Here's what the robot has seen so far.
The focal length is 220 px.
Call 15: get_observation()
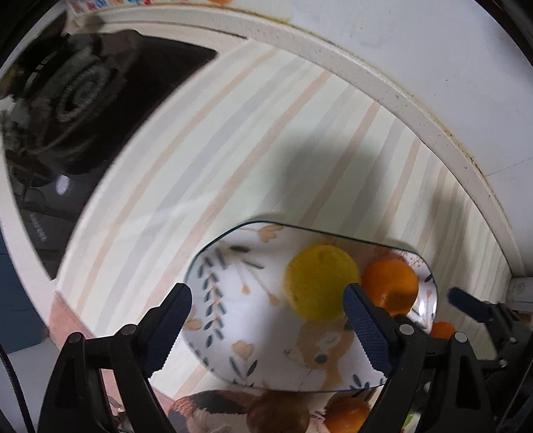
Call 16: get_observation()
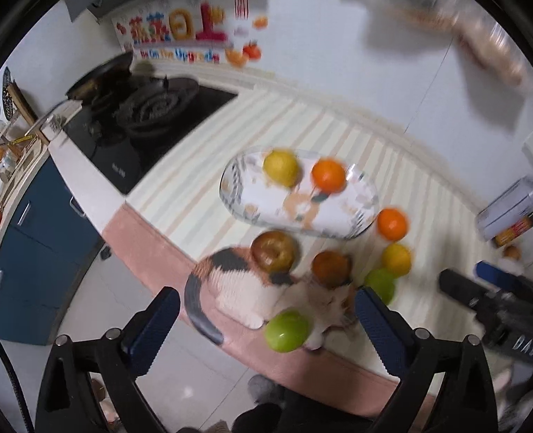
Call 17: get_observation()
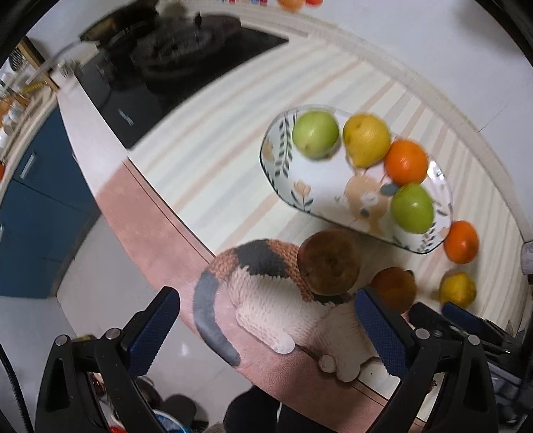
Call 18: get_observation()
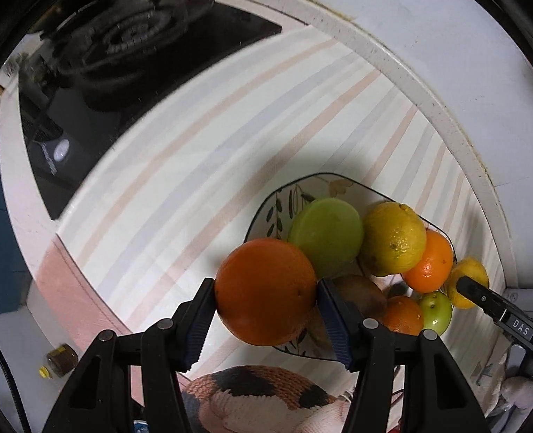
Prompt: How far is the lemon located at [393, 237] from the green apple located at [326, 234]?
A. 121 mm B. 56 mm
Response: B. 56 mm

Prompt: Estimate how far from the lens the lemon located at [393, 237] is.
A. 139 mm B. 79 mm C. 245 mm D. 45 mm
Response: A. 139 mm

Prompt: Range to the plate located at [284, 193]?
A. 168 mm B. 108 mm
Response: A. 168 mm

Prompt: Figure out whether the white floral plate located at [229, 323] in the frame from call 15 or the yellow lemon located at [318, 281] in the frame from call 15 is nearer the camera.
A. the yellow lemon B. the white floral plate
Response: A. the yellow lemon

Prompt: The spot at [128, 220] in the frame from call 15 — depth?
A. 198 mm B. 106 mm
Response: A. 198 mm

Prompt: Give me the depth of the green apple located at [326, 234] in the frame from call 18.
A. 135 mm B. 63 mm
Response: A. 135 mm

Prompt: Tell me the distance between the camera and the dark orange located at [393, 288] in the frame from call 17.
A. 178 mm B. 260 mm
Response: A. 178 mm

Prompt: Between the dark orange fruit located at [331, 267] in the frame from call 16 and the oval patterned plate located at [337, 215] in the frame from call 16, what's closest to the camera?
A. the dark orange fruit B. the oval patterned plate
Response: A. the dark orange fruit

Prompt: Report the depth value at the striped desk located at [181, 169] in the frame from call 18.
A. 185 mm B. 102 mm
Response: A. 185 mm

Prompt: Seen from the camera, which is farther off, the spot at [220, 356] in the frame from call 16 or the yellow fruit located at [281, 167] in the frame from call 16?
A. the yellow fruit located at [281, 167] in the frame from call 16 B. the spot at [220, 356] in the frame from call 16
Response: B. the spot at [220, 356] in the frame from call 16

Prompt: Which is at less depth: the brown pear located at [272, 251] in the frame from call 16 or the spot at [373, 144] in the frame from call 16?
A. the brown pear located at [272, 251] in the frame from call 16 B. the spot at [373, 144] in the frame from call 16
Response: A. the brown pear located at [272, 251] in the frame from call 16

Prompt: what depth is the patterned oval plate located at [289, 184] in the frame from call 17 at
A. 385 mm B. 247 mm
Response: B. 247 mm

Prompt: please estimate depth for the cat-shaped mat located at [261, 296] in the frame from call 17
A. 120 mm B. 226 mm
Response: B. 226 mm

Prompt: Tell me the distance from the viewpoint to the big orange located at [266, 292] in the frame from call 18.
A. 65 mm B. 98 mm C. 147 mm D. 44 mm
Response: B. 98 mm

